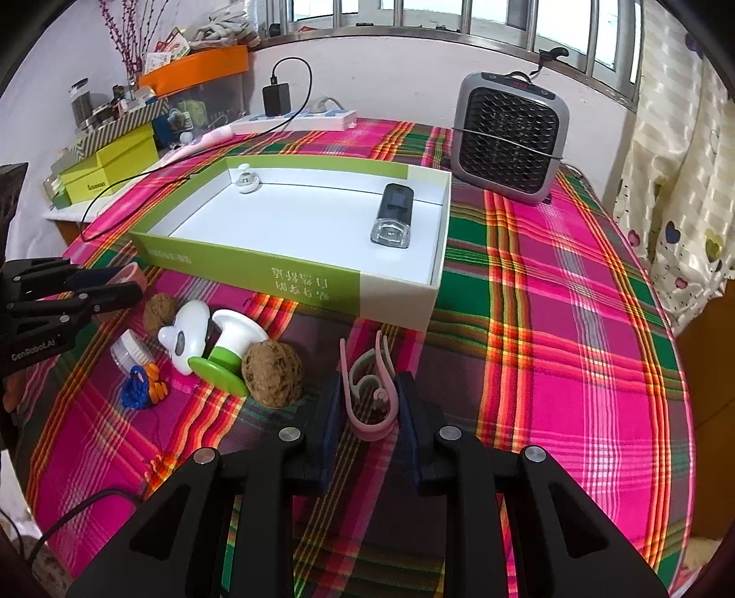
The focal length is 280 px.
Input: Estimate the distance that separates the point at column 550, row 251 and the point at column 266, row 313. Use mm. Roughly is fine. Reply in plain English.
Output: The segment joining the point at column 550, row 251 and the point at column 266, row 313 has a length of 235 mm.
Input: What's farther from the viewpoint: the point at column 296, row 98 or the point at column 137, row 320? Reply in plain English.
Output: When the point at column 296, row 98 and the point at column 137, row 320 are compared by camera distance, the farther is the point at column 296, row 98.
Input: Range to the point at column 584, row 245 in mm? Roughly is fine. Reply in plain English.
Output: Relative to the camera, the point at column 584, row 245 sits at a depth of 220 mm.
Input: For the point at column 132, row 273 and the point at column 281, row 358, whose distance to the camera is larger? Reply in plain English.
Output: Comparing the point at column 132, row 273 with the point at column 281, row 358, the object at greater depth is the point at column 132, row 273.
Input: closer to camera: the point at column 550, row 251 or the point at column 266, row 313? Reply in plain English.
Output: Of the point at column 550, row 251 and the point at column 266, row 313, the shallower in depth is the point at column 266, row 313.
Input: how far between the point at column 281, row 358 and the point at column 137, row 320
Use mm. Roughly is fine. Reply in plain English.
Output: The 3D distance between the point at column 281, row 358 and the point at column 137, row 320 comes to 136 mm.
